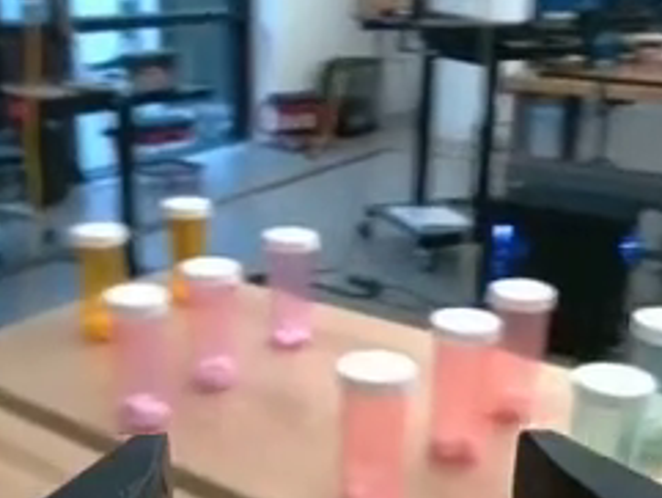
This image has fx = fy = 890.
> Which is farther from the spot the photo was taken from, the spot at pixel <534, 246> or the spot at pixel <468, 48>?
the spot at pixel <468, 48>
> Tell me the distance from the viewpoint to the spot at pixel <15, 193>. I need it in centimeters. Don't use digits.
three hundred sixty-six centimetres
> Which object has the greater depth, the spot at pixel <624, 221> or the spot at pixel <377, 433>?
the spot at pixel <624, 221>
> Who's closer to the camera, the spot at pixel <42, 108> or the spot at pixel <347, 276>?
the spot at pixel <42, 108>
